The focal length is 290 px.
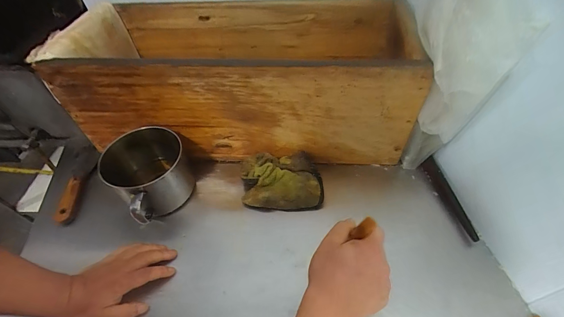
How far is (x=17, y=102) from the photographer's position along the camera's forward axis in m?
0.789

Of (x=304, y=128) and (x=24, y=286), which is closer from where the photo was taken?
(x=24, y=286)

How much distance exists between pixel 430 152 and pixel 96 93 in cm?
61.6

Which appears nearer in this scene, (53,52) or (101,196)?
(53,52)

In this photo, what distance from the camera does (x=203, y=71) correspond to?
17.45 inches

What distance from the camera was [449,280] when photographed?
18.02 inches

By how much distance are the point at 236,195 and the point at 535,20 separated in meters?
0.596

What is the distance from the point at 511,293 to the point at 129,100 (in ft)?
2.281

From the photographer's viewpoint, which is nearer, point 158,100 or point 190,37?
point 158,100

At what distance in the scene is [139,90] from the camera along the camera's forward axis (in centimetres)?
48.4

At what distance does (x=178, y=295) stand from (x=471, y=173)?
535 millimetres

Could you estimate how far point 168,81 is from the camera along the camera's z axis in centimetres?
46.6

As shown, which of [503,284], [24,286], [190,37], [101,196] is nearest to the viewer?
[24,286]

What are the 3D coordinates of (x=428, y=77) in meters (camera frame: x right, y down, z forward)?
(0.222, -0.123, 0.433)

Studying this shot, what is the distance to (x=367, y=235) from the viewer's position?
1.058 ft

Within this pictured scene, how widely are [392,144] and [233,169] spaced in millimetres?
337

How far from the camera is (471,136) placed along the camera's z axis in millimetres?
474

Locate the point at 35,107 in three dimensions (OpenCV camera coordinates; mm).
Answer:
(-682, -143, 794)

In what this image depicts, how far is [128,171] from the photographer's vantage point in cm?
53.7

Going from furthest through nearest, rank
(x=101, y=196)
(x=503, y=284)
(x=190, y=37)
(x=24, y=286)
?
1. (x=190, y=37)
2. (x=101, y=196)
3. (x=503, y=284)
4. (x=24, y=286)

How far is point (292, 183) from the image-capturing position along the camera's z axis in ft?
1.780

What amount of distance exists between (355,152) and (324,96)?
0.510 ft

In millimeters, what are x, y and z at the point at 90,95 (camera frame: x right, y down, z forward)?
(-332, -110, 498)
